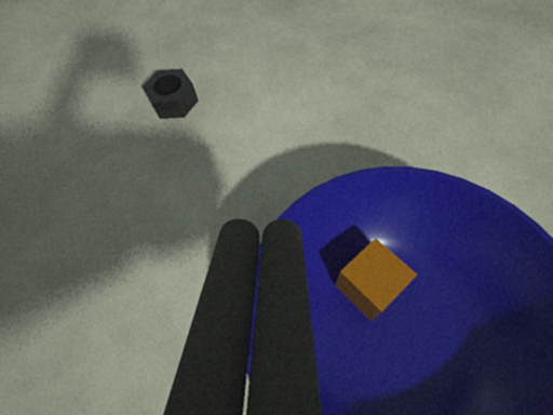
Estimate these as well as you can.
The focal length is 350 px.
Pointing the fingers straight at the block near (374, 279) calls for a shift of 0.051 metres right and 0.043 metres down.
To center on the nut near (167, 86), the arm must translate left.
In the plane normal to the approach direction, the tool must move to align with the point at (487, 83) by 0.160 metres right and 0.028 metres up.
The side of the gripper that the bowl near (446, 315) is on is the right.
